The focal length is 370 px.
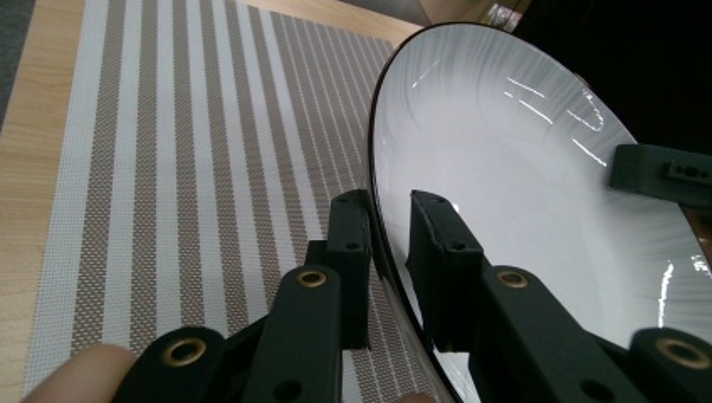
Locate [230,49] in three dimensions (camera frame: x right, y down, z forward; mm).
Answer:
(-108, -131, 311)

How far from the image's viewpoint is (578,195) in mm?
186

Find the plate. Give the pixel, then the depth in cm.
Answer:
(504, 168), 18.1 cm

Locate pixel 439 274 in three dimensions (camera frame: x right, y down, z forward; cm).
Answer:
(1.7, 1.5, 7.6)

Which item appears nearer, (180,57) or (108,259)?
(108,259)

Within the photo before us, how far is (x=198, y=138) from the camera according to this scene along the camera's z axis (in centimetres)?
24.9

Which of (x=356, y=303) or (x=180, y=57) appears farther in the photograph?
(x=180, y=57)

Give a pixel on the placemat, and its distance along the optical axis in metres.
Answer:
(183, 151), 0.239 metres

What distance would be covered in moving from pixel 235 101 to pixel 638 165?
26.1cm

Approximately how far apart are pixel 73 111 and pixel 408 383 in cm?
26.4

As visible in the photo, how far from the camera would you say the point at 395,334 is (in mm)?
235

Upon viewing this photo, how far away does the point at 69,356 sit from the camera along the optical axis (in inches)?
6.29

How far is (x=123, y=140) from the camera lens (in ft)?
0.74

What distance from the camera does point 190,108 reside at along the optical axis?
0.26 meters

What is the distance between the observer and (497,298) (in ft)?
0.21

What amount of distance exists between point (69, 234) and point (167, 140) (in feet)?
0.27

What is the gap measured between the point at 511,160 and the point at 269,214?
15.1cm

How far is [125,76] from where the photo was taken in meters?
0.25

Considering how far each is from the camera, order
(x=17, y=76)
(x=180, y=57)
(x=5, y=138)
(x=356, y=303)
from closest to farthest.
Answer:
(x=356, y=303)
(x=5, y=138)
(x=17, y=76)
(x=180, y=57)
